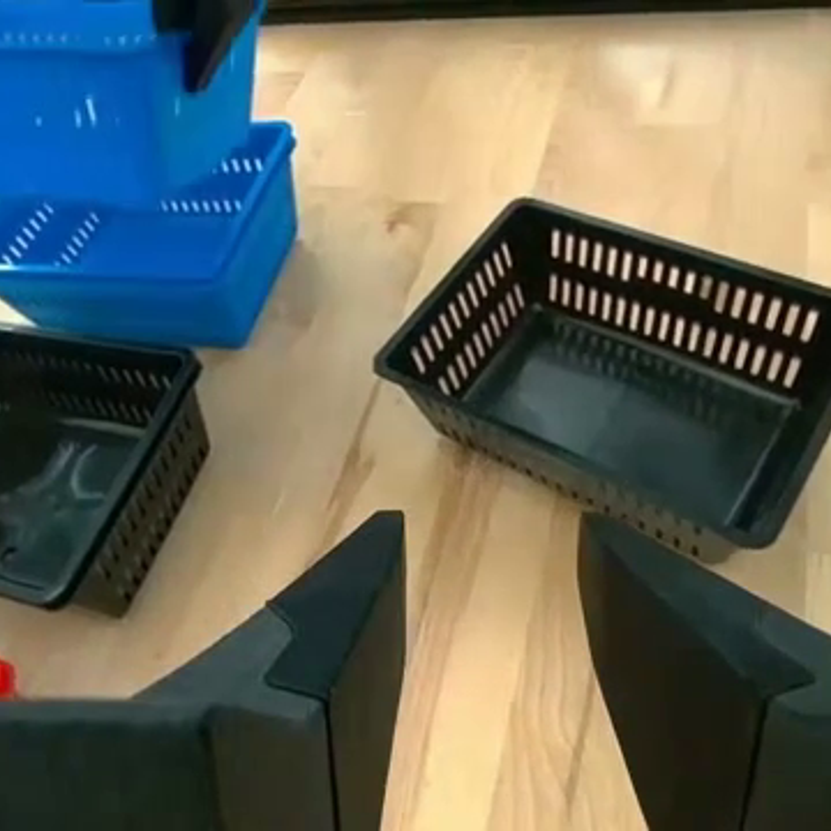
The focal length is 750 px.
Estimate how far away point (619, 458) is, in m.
0.307
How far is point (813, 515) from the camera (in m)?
0.283
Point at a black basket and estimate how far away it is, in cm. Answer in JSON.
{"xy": [629, 361], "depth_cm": 33.4}
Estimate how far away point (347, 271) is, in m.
0.400
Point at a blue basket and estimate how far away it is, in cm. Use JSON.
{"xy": [130, 275], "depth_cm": 33.9}
